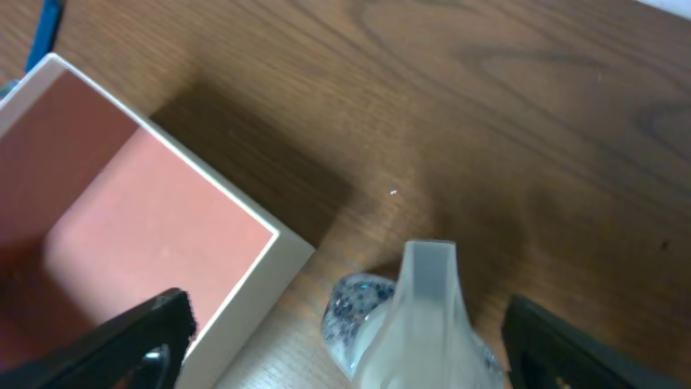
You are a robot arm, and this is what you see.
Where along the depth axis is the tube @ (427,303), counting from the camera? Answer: 9 cm
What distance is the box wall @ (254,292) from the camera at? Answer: 19 cm
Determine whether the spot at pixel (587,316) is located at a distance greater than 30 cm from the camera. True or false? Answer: false
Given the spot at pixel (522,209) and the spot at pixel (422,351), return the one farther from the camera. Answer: the spot at pixel (522,209)
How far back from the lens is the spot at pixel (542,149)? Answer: 26 cm
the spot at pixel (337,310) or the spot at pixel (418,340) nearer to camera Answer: the spot at pixel (418,340)
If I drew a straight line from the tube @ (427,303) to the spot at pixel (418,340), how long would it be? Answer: 1 cm
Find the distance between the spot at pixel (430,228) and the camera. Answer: 25 cm
